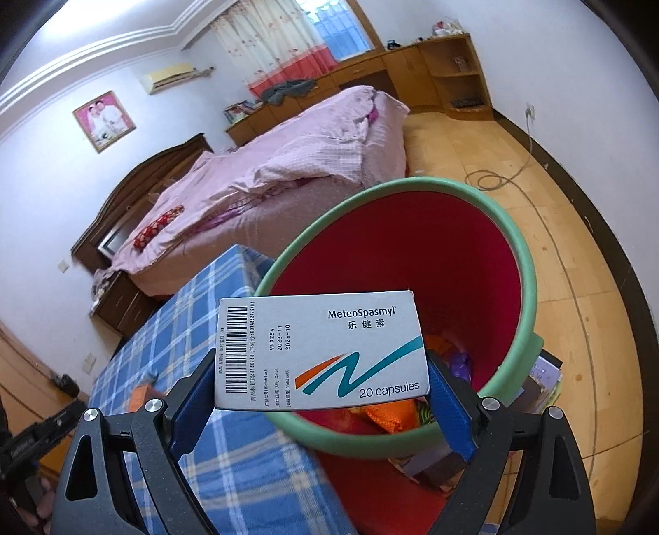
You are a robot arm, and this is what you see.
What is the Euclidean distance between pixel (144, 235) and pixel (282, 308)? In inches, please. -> They're about 70.7 in apart.
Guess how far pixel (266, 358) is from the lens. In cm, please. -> 9.4 cm.
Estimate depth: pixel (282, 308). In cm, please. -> 10.5 cm.
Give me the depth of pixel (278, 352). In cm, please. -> I'd say 9.6 cm.
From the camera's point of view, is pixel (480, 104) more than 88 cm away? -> yes
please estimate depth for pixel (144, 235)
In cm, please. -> Somewhere near 140.3 cm.
